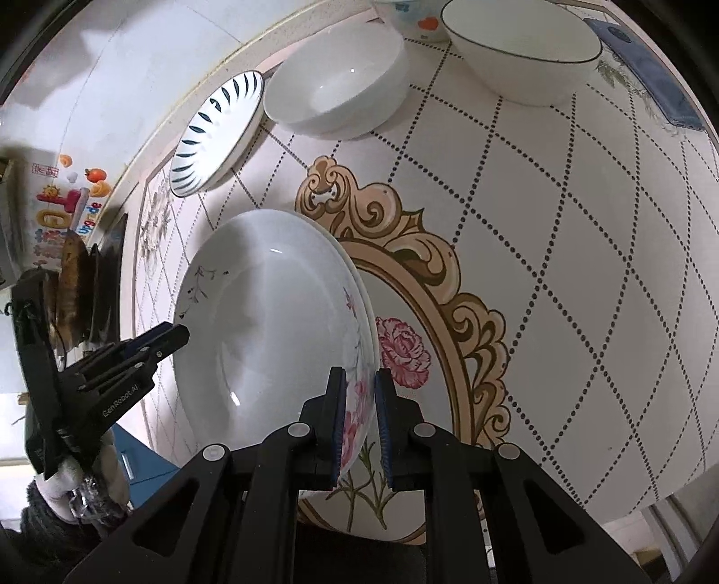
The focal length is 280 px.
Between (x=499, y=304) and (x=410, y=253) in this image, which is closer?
(x=499, y=304)

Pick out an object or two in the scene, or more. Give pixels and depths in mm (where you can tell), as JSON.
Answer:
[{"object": "plain white bowl", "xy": [337, 86], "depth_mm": 204}, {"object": "floral plate", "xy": [270, 324], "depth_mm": 180}, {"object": "blue-dashed plate", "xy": [216, 135], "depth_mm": 287}, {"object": "table", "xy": [562, 270], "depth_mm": 129}, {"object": "dark-rimmed bowl", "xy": [526, 50]}]

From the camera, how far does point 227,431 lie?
0.192 metres

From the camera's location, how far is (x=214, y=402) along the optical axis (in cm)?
19.7

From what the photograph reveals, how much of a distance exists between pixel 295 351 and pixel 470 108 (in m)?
0.212

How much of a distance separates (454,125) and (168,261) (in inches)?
14.37

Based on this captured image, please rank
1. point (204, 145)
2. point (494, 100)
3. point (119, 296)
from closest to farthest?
point (494, 100), point (204, 145), point (119, 296)

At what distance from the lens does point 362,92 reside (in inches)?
4.93

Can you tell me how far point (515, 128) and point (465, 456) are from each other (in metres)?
0.196

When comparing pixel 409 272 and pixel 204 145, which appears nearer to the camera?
pixel 409 272

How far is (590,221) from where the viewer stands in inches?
4.71

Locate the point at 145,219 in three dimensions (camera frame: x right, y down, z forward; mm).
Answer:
(-383, -156, 374)

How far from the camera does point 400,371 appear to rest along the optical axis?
170 millimetres

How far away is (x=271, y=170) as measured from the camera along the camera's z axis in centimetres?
22.9

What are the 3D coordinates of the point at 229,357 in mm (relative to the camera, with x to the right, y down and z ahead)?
(-100, 41, 199)

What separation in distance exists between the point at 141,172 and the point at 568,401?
0.740 m

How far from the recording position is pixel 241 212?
0.242m

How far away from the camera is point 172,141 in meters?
0.358
